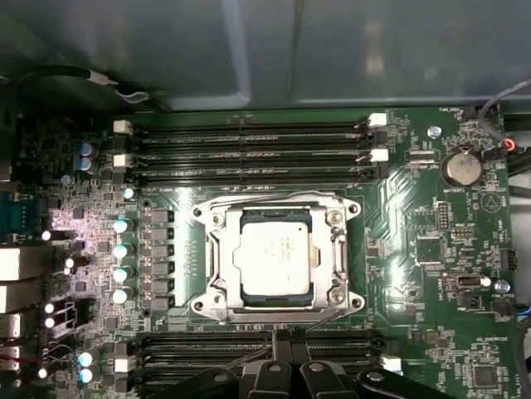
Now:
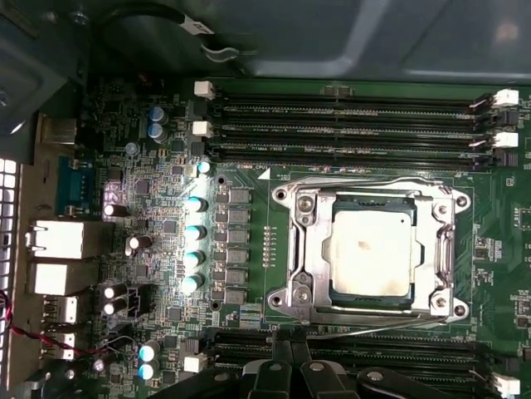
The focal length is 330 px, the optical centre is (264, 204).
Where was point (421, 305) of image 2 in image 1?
[321, 301]
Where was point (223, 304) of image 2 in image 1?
[153, 311]
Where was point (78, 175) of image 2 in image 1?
[18, 207]
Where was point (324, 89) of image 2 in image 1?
[231, 119]
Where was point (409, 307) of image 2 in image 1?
[310, 304]
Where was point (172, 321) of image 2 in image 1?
[110, 329]
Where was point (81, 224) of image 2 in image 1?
[18, 250]
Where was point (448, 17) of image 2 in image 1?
[301, 63]
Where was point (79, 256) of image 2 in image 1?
[16, 278]
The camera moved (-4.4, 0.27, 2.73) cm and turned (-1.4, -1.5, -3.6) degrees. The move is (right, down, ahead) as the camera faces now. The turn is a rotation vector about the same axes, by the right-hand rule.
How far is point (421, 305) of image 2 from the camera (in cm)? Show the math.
Match in image 1: (321, 301)
Lens distortion: small
Without the rotation = (321, 301) rotated by (1.4, 1.5, 3.6) degrees = (324, 296)
Shift in x = 324 − 421 = -97 px
Pixels from centre = 324 − 264 = 60 px
Depth = (focal length × move right − pixels from centre × move ahead) / shift = (330 × (-4.4) − 60 × 2.73) / (-97) = (-1452 − 163.8) / (-97) = -1615.8 / (-97) = 16.7 cm
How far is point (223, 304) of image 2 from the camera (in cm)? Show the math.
Match in image 1: (153, 311)
Lens distortion: small
Without the rotation = (153, 311) rotated by (1.4, 1.5, 3.6) degrees = (157, 295)
Shift in x = 157 − 223 = -66 px
Pixels from centre = 157 − 264 = -107 px
Depth = (focal length × move right − pixels from centre × move ahead) / shift = (330 × (-4.4) − (-107) × 2.73) / (-66) = (-1452 − (-292.11)) / (-66) = -1159.89 / (-66) = 17.6 cm
